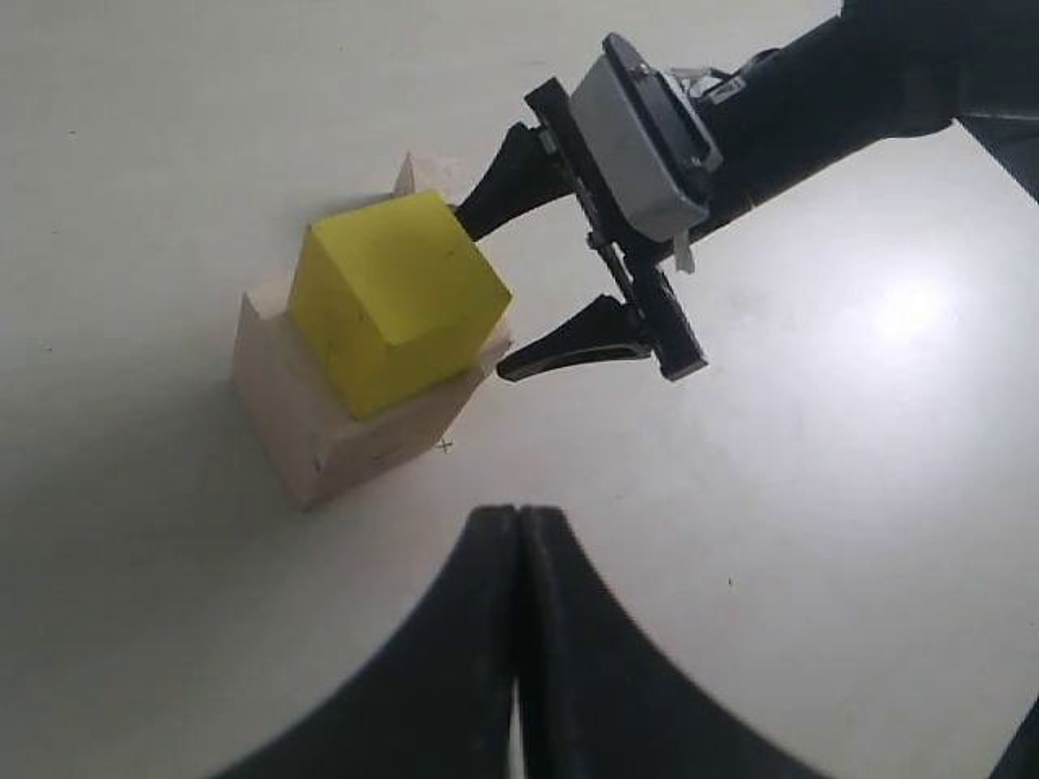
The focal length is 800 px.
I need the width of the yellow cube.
about 7.9 centimetres

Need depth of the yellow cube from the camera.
about 29.2 centimetres

